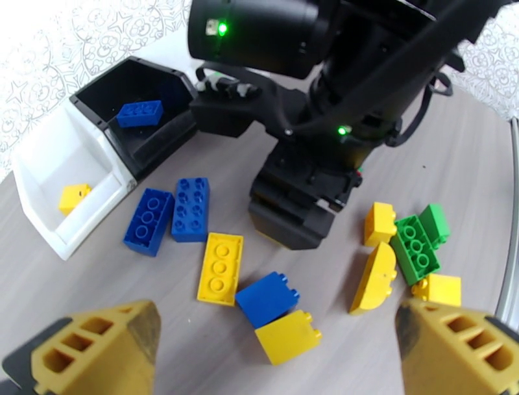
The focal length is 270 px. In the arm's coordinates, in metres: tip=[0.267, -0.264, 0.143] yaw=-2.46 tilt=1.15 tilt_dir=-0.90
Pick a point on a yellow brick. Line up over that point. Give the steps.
Yellow brick: pixel (287, 336)
Where the gripper would land: (270, 346)
Gap right in the image ≈ 0.012 m
Gap up in the image ≈ 0.008 m
Image right, in the arm's axes = (cos(yaw), sin(yaw)) = (cos(-2.46), sin(-2.46)) = (-0.777, -0.630)
Image up, in the arm's axes = (-sin(yaw), cos(yaw)) = (0.630, -0.777)
Move = gap right × image right + gap up × image up = 0.012 × (-0.777, -0.630) + 0.008 × (0.630, -0.777) = (-0.004, -0.014) m
New position = tip + move = (0.267, -0.264) + (-0.004, -0.014) = (0.263, -0.278) m
Length of the move = √((-0.004)² + (-0.014)²) = 0.015 m
Lined up before moving (within 0.02 m)? 0.015 < 0.02, so yes
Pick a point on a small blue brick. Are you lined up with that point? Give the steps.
Small blue brick: pixel (267, 298)
Where the gripper would land: (270, 346)
Gap right in the image ≈ -0.003 m
Gap up in the image ≈ 0.038 m
Image right, in the arm's axes = (cos(yaw), sin(yaw)) = (cos(-2.46), sin(-2.46)) = (-0.777, -0.630)
Image up, in the arm's axes = (-sin(yaw), cos(yaw)) = (0.630, -0.777)
Move = gap right × image right + gap up × image up = -0.003 × (-0.777, -0.630) + 0.038 × (0.630, -0.777) = (0.026, -0.028) m
New position = tip + move = (0.267, -0.264) + (0.026, -0.028) = (0.293, -0.292) m
Length of the move = √(0.026² + (-0.028)²) = 0.038 m
Lined up (within 0.02 m)? 0.038 ≥ 0.02, so no
